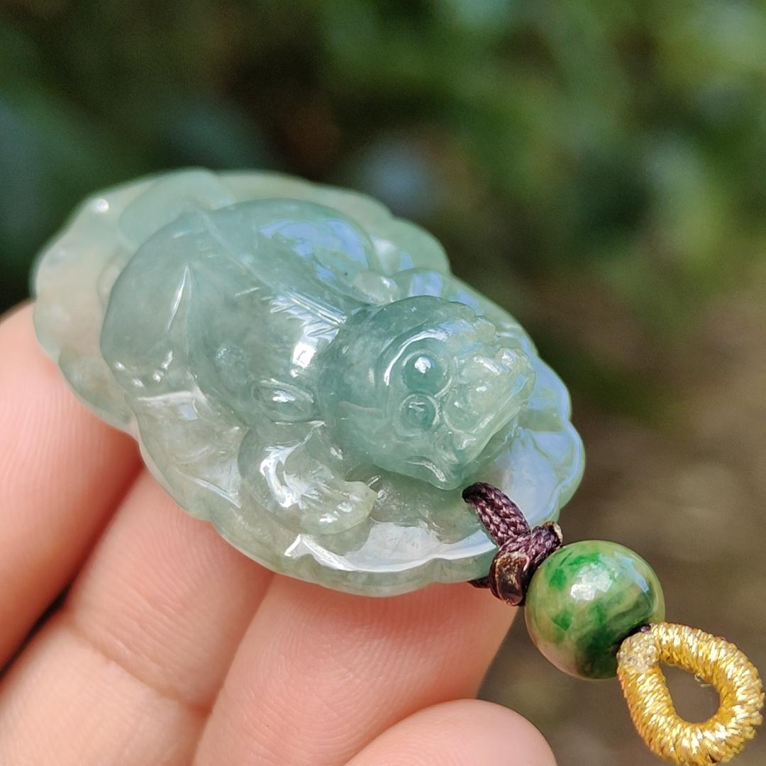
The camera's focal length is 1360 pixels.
What depth would a depth sensor at the camera report for the jade pendant seen at (306, 373) (m)? Reply in plain English.

From the look of it, the jade pendant seen at (306, 373) is 0.096 m from the camera.

Say how far the purple braided cord seen at (510, 542) is from the mottled green bead seen at (590, 606). (Unit: m) Reply in plain English.

The distance separating the purple braided cord seen at (510, 542) and the mottled green bead seen at (590, 606) is roughly 0.007 m.

Is it the spot at pixel (480, 528) or the spot at pixel (727, 39) that's closer to the camera? Reply in plain English.

Of the two, the spot at pixel (480, 528) and the spot at pixel (727, 39), the one nearest the camera is the spot at pixel (480, 528).

How far off is the mottled green bead seen at (590, 606) from whoever took this picture (m)? Reply in plain English.

Seen from the camera, the mottled green bead seen at (590, 606) lies at a depth of 0.082 m.

If you stretched a string from the jade pendant seen at (306, 373) straight to the spot at pixel (727, 39), how long would it be (m)? Reply in plain English.

The distance of the jade pendant seen at (306, 373) from the spot at pixel (727, 39) is about 0.063 m.

Tell me the distance from the viewpoint to the purple braided cord seen at (510, 542). (Unit: m) Reply in plain English.

The purple braided cord seen at (510, 542) sits 0.087 m from the camera.

How far apart, point to point, are the spot at pixel (372, 569) and the spot at pixel (468, 556) (m)? Reply in plain English.

The distance from the spot at pixel (372, 569) to the spot at pixel (468, 556) is 0.006 m.

Say whether the spot at pixel (372, 569) is located less than 0.2 m from the camera that shot this.

Yes

